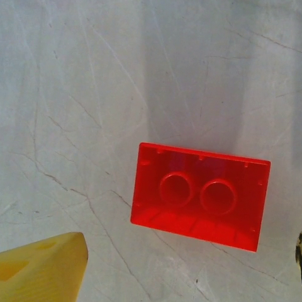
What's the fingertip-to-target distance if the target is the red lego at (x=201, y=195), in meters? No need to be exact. roughly 0.02 m
